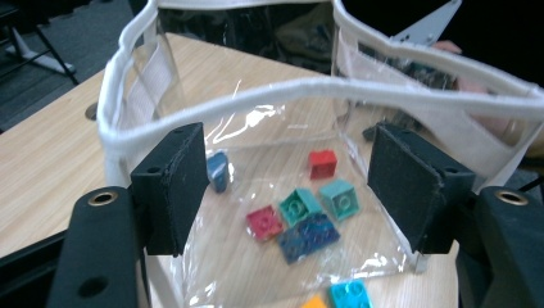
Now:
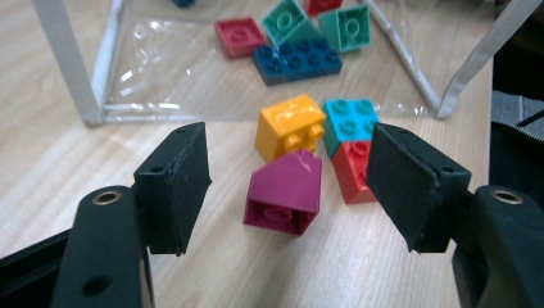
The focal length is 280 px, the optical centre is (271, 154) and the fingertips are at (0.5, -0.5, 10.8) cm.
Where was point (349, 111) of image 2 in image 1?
[347, 295]
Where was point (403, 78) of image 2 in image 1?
[387, 233]
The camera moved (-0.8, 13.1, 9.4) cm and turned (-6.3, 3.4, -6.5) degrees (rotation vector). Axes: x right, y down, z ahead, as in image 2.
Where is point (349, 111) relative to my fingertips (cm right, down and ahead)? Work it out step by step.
Same point in image 1: (347, 295)
Lens distortion: small
Corrected for the turn = (347, 295) rotated by (6.3, -3.4, 6.5) degrees = (313, 263)
Parallax in y = 263 - 111 = 152 px
Pixels from centre = 263 - 154 = 109 px
Depth = (focal length * move down - pixels from centre * move ahead) / parallax = (280 * 13.1 - 109 * 9.4) / 152 = (3668 - 1024.6) / 152 = 2643.4 / 152 = 17.4 cm
Right of the camera = (x - centre x) * depth / focal length = (349 - 271) * 17.4 / 280 = 4.8 cm
Down from the camera = (y - centre y) * depth / focal length = (111 - 154) * 17.4 / 280 = -2.7 cm
Offset = (right, down, depth) - fingertips = (4.8, -2.7, 17.4) - (0.5, -0.5, 10.8) = (4.3, -2.2, 6.6) cm
Is that point where the fingertips would close? no
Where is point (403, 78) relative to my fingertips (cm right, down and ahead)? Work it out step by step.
Same point in image 1: (387, 233)
Lens distortion: small
Corrected for the turn = (387, 233) rotated by (6.3, -3.4, 6.5) degrees = (358, 210)
Parallax in y = 210 - 78 = 132 px
Pixels from centre = 210 - 154 = 56 px
Depth = (focal length * move down - pixels from centre * move ahead) / parallax = (280 * 13.1 - 56 * 9.4) / 132 = (3668 - 526.4) / 132 = 3141.6 / 132 = 23.8 cm
Right of the camera = (x - centre x) * depth / focal length = (403 - 271) * 23.8 / 280 = 11.2 cm
Down from the camera = (y - centre y) * depth / focal length = (78 - 154) * 23.8 / 280 = -6.5 cm
Offset = (right, down, depth) - fingertips = (11.2, -6.5, 23.8) - (0.5, -0.5, 10.8) = (10.7, -6.0, 13.0) cm
Is that point where the fingertips would close? no
